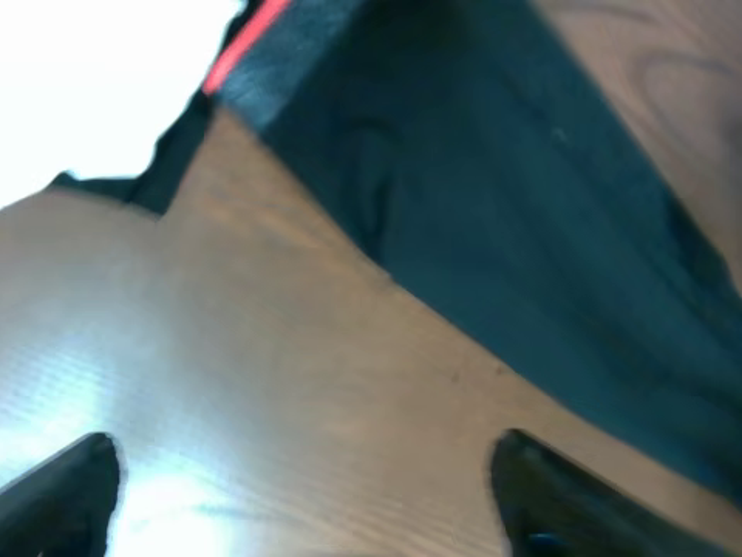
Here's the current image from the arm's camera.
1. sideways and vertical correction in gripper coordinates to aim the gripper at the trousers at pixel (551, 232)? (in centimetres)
Right by 18.9 centimetres, down by 6.7 centimetres.
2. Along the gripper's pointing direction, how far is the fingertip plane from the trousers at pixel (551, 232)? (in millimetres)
Approximately 294 millimetres.
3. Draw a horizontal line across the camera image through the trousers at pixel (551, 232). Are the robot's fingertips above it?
No.
